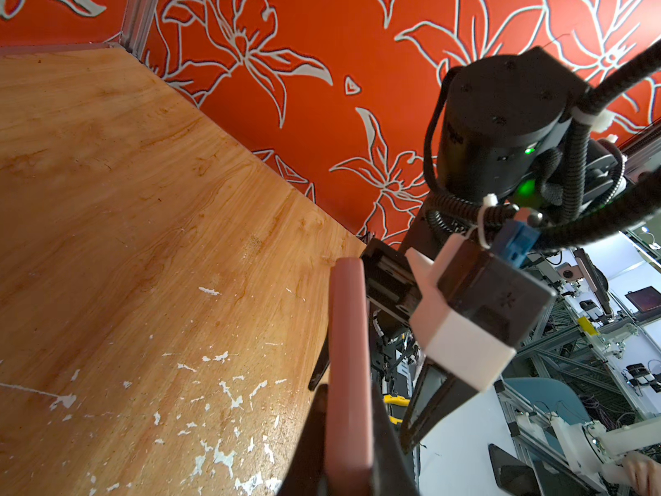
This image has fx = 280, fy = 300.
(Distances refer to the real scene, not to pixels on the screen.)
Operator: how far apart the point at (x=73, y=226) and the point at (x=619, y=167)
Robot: approximately 54.6 centimetres
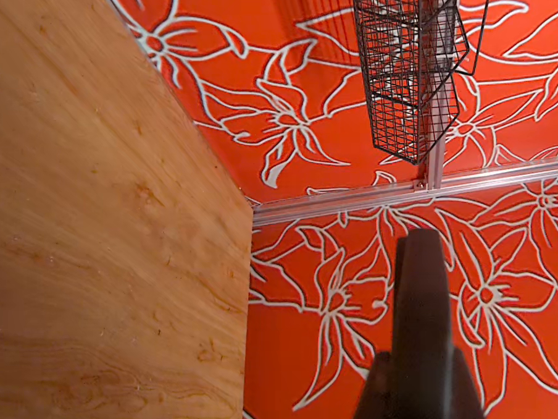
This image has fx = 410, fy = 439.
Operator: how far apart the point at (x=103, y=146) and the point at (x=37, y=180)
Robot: approximately 8.7 centimetres
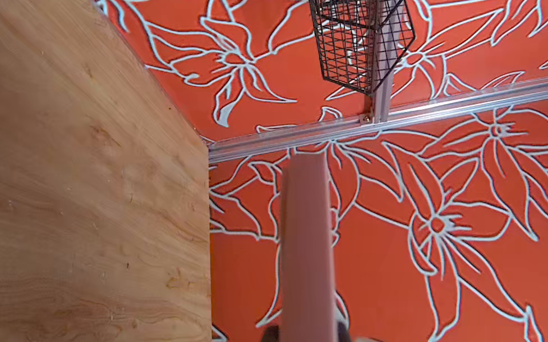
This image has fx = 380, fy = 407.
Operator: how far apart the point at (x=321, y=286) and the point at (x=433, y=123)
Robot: approximately 83.8 centimetres
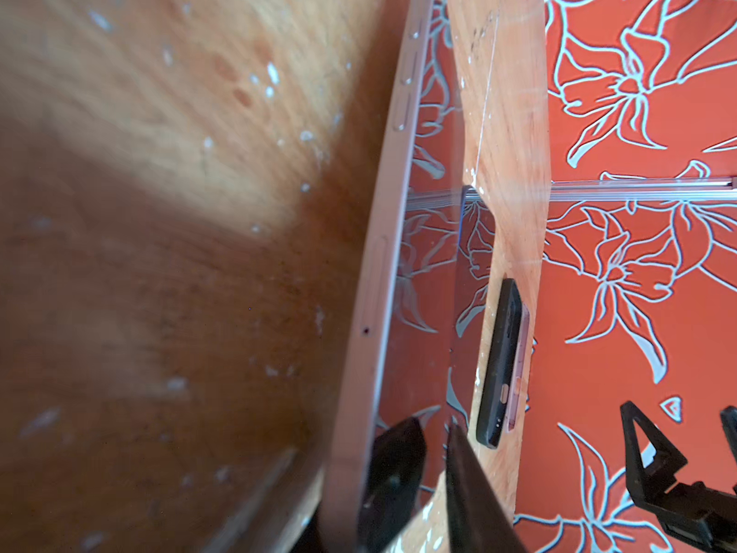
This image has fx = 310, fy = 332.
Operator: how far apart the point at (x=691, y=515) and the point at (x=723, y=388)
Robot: approximately 46.3 centimetres
